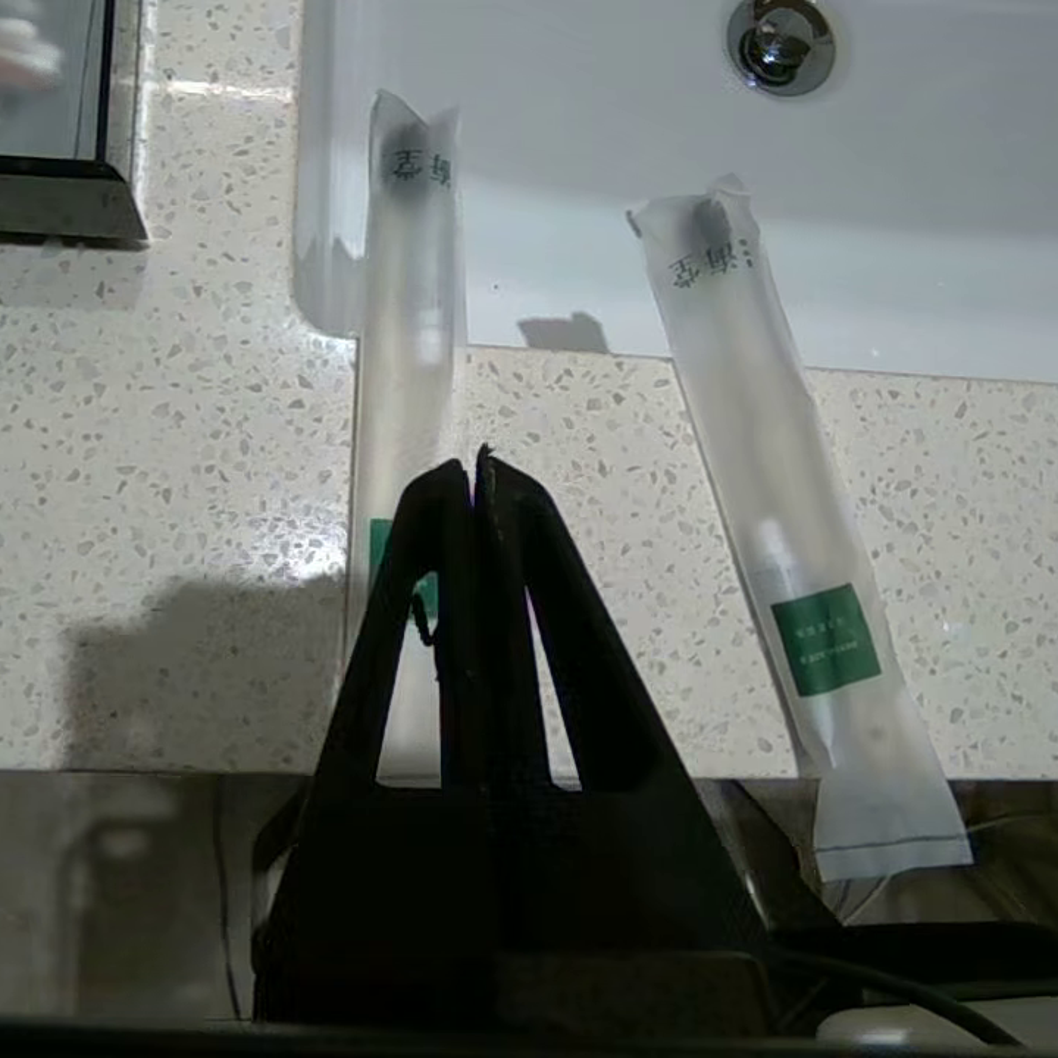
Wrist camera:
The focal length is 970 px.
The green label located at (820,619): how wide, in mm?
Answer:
25
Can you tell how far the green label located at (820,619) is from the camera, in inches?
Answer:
11.0
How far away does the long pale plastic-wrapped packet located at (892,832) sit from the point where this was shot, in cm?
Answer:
27.7
